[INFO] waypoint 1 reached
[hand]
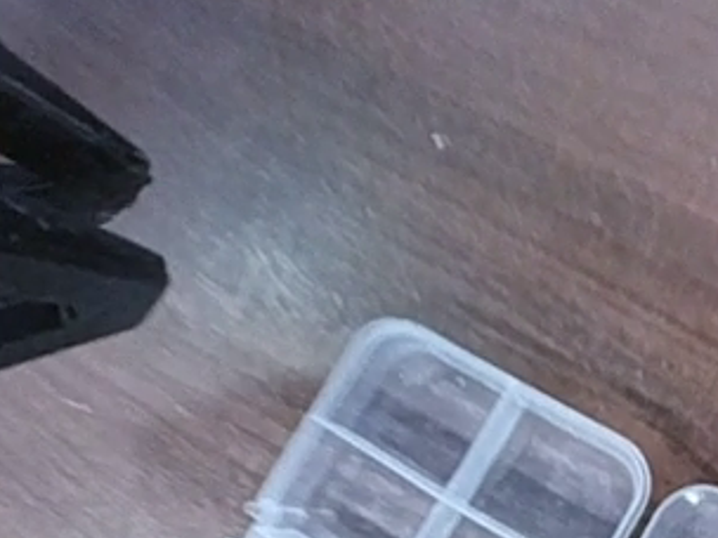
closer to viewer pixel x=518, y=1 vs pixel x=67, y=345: Pixel x=67, y=345.
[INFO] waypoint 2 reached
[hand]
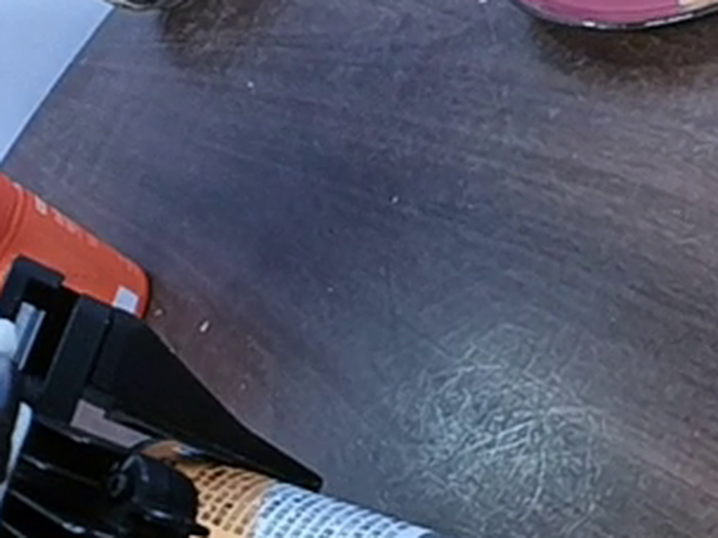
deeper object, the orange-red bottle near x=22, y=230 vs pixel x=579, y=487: The orange-red bottle near x=22, y=230.
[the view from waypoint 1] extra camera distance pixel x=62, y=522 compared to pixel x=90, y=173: 5.9 centimeters.
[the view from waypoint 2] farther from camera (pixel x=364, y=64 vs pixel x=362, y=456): Pixel x=364, y=64.
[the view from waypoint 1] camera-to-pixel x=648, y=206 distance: 16.9 centimeters.
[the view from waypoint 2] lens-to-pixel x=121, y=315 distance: 18.5 centimeters.
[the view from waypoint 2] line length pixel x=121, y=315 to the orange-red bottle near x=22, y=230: 18.3 centimeters.
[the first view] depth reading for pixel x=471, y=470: 16.2 centimeters.
